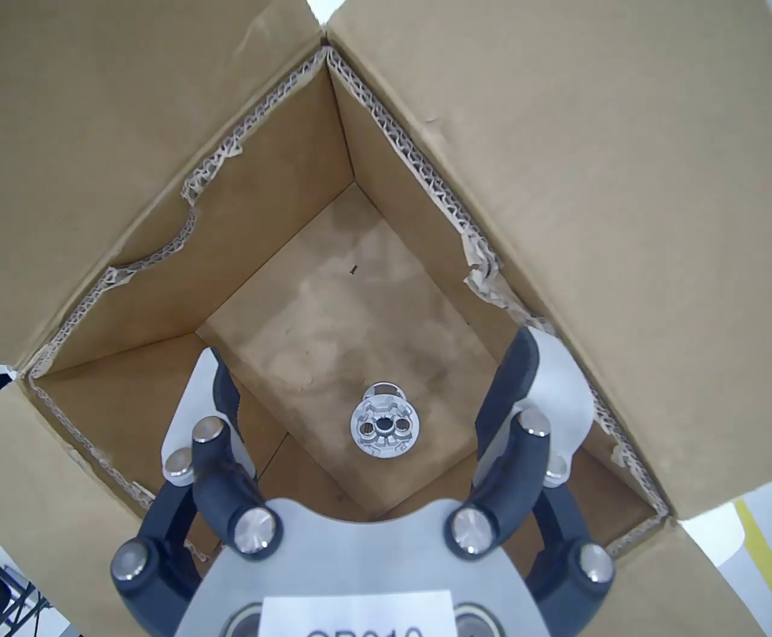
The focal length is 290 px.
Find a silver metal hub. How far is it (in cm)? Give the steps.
Pixel: (384, 423)
Edge pixels: (369, 453), (404, 393)
Size in pixels = √((404 - 369)² + (453 - 393)²) = 69 px
True size ≈ 5.8 cm
Depth = focal length × true size / size in pixels = 290 × 5.8 / 69 = 24.4 cm
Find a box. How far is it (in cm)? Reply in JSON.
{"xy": [352, 211], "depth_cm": 27.3}
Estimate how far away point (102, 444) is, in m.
0.157
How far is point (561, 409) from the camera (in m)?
0.076
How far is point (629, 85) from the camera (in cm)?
9.8
